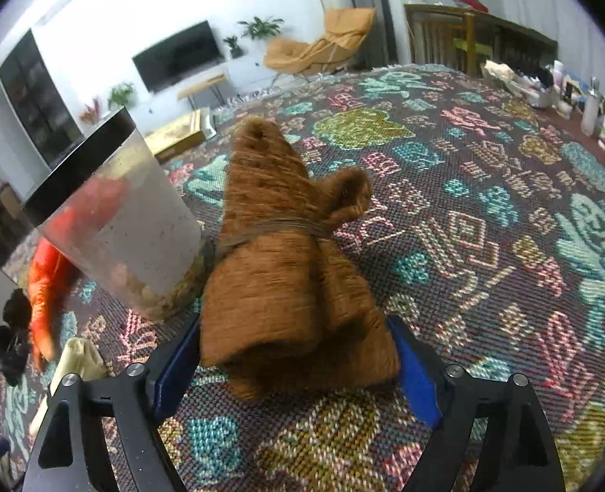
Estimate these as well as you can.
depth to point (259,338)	0.07 metres
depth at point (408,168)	0.19 metres
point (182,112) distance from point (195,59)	0.59 metres
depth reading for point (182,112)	2.13 metres
